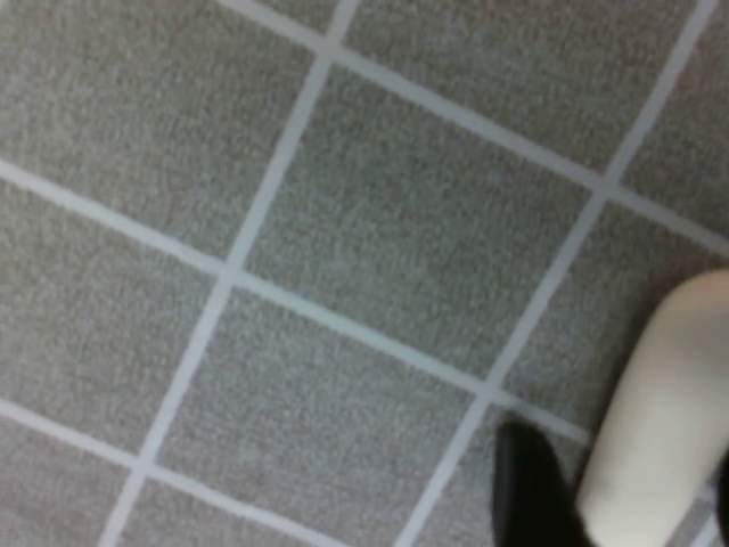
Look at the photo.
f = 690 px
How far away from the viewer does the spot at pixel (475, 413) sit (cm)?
12.1

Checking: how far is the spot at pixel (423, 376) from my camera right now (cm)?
11.9

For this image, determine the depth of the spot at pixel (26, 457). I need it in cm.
12.2

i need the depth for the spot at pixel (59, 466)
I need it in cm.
12.3

